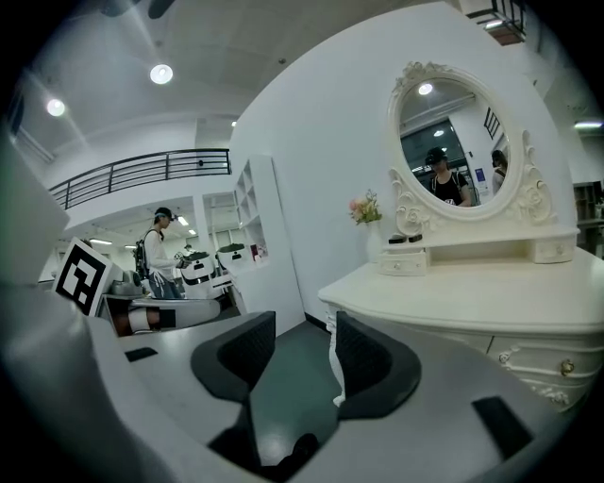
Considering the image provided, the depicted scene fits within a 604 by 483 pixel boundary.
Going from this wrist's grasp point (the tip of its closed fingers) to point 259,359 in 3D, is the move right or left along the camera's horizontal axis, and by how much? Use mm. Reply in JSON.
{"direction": "left", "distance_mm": 20}

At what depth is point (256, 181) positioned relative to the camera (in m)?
1.312

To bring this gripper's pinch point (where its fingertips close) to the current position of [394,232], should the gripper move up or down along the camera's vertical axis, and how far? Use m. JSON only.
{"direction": "up", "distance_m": 0.101}

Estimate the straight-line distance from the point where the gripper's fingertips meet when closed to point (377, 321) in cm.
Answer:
29.2

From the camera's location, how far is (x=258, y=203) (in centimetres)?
130.9

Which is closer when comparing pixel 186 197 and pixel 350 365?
pixel 350 365

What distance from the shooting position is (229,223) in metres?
4.044

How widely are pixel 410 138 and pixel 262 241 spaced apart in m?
1.718

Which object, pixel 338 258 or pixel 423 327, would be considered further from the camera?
pixel 338 258

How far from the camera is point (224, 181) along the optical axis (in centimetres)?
302.4

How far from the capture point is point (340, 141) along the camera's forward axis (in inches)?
29.72

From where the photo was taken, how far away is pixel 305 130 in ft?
3.141

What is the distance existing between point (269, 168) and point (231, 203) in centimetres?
299.3

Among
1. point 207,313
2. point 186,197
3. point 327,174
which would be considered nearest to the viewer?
point 207,313

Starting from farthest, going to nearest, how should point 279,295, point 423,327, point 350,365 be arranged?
point 279,295, point 423,327, point 350,365

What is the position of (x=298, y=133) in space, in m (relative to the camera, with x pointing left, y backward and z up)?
(0.034, -1.018, 0.906)

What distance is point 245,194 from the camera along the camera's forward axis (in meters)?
1.569

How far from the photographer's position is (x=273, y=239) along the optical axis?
136.3 cm

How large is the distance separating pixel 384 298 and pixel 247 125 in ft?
9.186

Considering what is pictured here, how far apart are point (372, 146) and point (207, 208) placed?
444.3 centimetres

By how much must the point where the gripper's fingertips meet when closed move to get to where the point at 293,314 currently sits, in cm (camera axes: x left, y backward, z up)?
(9.7, -130.9, -71.5)

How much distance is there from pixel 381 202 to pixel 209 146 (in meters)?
4.489

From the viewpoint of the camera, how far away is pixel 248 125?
183.7 cm

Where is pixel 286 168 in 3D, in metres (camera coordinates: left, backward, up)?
(0.155, -1.253, 0.698)

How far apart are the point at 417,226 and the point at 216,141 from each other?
15.663 feet

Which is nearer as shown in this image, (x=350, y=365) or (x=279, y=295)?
(x=350, y=365)

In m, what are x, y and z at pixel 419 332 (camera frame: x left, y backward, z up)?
(-0.240, -0.215, -0.186)
